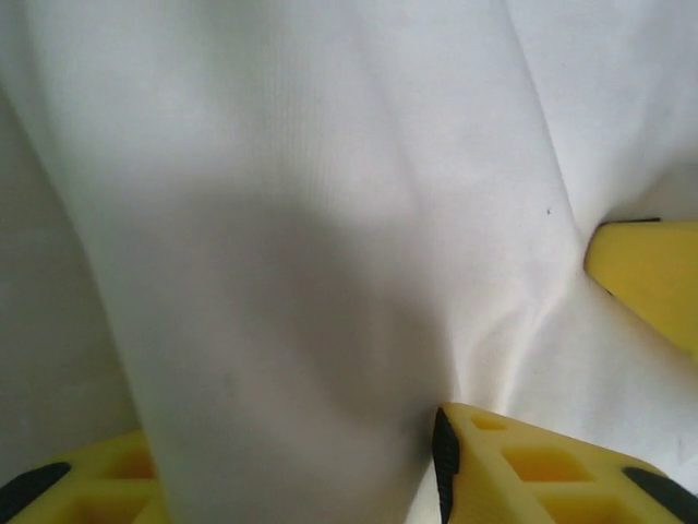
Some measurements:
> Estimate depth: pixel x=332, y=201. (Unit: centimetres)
10.0 centimetres
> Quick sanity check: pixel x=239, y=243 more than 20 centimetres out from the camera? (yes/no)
no
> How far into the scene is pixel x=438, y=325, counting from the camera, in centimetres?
11.8 centimetres
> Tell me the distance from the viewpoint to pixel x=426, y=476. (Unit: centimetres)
10.0 centimetres
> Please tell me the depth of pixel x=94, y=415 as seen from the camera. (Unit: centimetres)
8.1 centimetres
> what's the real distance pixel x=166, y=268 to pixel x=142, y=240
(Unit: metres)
0.006 metres
